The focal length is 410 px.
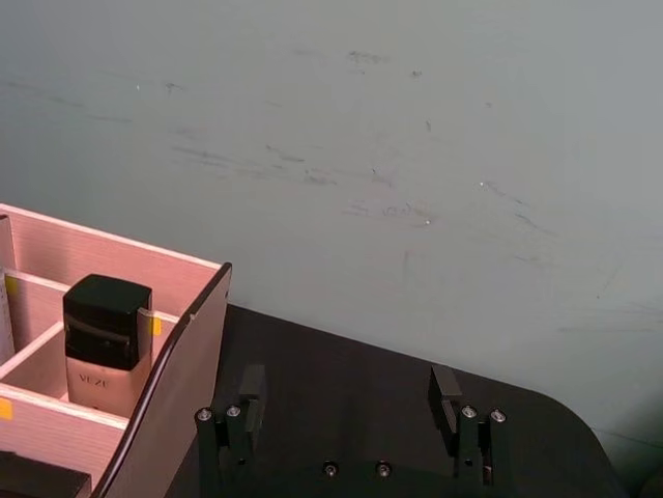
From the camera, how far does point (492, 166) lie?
0.383 m

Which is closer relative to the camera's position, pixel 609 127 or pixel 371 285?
pixel 609 127

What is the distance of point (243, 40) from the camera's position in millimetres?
369

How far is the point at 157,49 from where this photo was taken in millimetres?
383

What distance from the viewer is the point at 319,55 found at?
14.35 inches

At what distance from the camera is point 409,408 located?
391mm

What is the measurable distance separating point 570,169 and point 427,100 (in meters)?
0.148

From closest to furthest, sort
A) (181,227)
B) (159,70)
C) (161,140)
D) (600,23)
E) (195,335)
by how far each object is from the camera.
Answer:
(195,335) → (600,23) → (159,70) → (161,140) → (181,227)

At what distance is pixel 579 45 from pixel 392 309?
0.989 feet

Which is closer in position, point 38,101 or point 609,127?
point 609,127

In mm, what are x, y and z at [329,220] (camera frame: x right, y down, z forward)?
(1, -30, 429)

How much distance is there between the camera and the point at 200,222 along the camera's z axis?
453mm

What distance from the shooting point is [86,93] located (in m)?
0.412

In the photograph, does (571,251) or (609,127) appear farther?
(571,251)

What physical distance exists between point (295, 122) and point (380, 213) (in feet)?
0.402

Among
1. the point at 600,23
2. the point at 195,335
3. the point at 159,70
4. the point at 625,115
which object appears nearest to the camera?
the point at 195,335

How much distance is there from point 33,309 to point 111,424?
10.7 cm

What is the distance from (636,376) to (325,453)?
370mm

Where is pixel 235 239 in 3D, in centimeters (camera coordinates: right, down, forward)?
(-10.4, -1.1, 45.5)

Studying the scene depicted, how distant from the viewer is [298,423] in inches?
13.66

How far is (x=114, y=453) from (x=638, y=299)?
0.479 m

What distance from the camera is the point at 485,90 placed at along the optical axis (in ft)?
1.172

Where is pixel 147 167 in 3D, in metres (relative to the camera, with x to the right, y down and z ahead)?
(-0.194, -0.088, 0.435)
